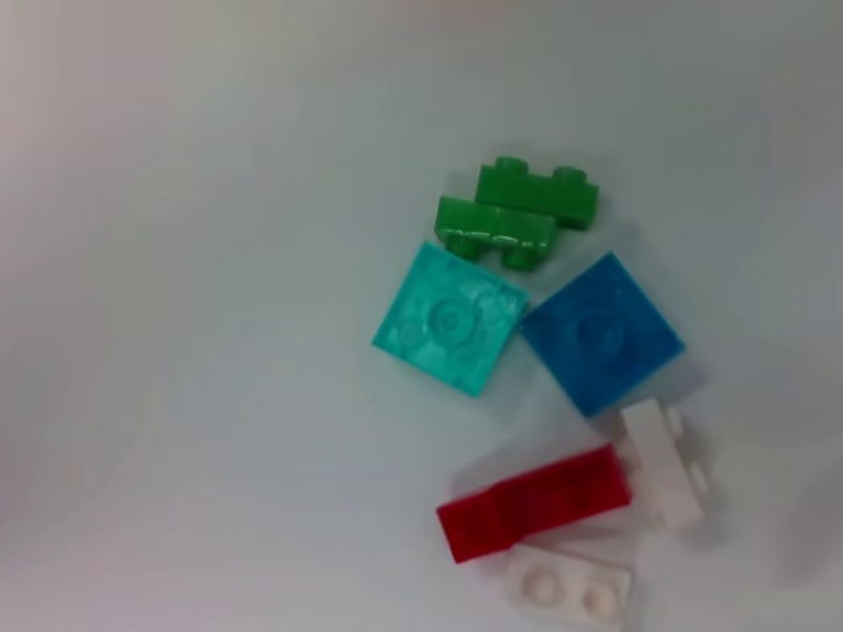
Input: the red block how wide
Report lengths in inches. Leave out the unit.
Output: 0.6
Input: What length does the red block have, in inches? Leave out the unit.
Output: 1.9
